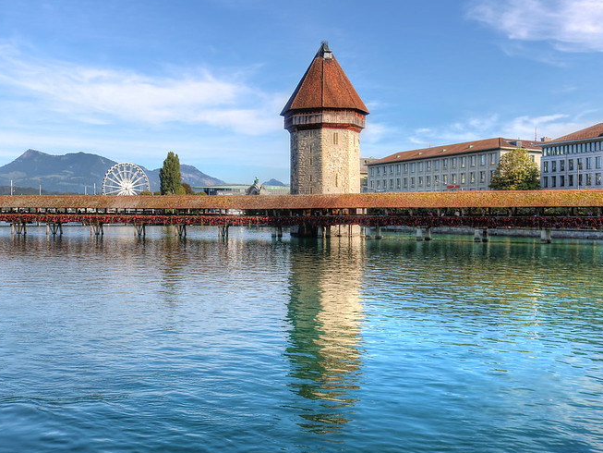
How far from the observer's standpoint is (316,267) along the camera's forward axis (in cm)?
2993

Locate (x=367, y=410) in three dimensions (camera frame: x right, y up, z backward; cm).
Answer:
(98, -274, -887)

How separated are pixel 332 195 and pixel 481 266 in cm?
2724

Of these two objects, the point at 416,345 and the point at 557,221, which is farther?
the point at 557,221

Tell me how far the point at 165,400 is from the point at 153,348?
11.4ft

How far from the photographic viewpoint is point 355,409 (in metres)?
8.92

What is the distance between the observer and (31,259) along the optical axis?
33830 mm

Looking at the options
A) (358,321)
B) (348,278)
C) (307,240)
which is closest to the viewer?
(358,321)

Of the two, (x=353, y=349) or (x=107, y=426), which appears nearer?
(x=107, y=426)

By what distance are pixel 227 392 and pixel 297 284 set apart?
44.8 feet

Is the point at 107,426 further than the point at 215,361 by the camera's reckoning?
No

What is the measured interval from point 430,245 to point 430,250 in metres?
5.96

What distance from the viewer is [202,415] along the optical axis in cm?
861

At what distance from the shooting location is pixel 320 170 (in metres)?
58.6

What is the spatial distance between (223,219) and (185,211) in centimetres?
717

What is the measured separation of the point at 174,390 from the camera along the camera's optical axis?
9.72 metres

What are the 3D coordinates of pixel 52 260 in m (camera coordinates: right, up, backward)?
(-13.81, -1.87, -33.24)

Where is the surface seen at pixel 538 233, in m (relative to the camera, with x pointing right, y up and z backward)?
(24.58, -0.72, -61.32)

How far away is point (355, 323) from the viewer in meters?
15.4

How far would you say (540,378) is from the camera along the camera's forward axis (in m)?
10.4

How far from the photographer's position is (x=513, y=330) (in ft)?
47.0

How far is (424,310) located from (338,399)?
8275 millimetres

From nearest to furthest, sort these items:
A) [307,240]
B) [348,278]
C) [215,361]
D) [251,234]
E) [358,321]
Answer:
[215,361] → [358,321] → [348,278] → [307,240] → [251,234]
